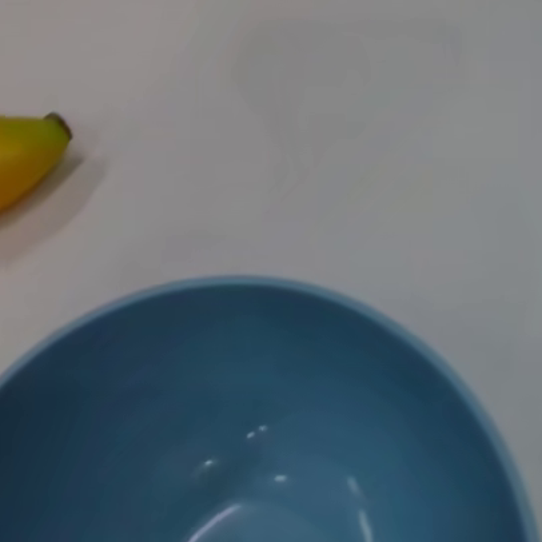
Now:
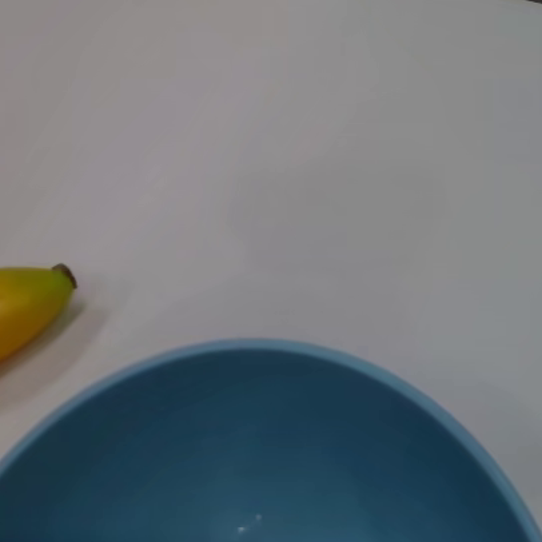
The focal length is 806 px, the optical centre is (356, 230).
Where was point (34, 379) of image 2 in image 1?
[32, 233]
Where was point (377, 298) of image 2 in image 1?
[390, 151]
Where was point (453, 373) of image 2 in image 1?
[470, 229]
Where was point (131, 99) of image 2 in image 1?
out of view
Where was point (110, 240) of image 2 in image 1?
[105, 88]
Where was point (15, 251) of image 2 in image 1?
[5, 99]
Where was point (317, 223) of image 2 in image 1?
[326, 71]
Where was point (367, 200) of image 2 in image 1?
[381, 46]
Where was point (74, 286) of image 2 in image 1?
[69, 137]
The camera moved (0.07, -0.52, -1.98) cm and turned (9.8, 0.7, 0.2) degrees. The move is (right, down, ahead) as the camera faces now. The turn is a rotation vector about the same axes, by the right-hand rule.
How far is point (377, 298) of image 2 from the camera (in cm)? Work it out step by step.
Same point in image 1: (390, 151)
Lens distortion: small
Corrected for the turn = (390, 151) rotated by (-9.8, -0.7, -0.2) degrees = (380, 289)
Shift in y = 289 - 298 = -9 px, too small to triangulate
Depth ~ 34.4 cm
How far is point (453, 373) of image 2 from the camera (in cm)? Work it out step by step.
Same point in image 1: (470, 229)
Lens distortion: small
Corrected for the turn = (470, 229) rotated by (-9.8, -0.7, -0.2) degrees = (462, 368)
Shift in x = 462 - 453 = 9 px, too small to triangulate
Depth ~ 31.8 cm
